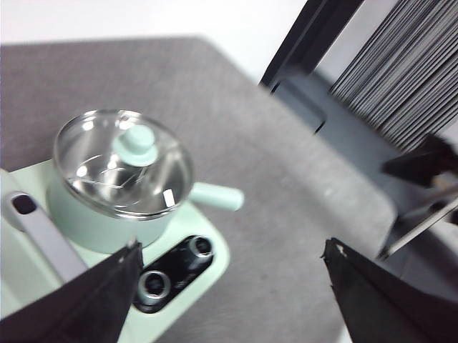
- Edge to edge, how wide is the lid at (123,164) (cm)? Leave out the unit.
= 15.4
- So how far away from us is the lid at (123,164) in this picture (cm)? Leave out the unit.
= 36.0
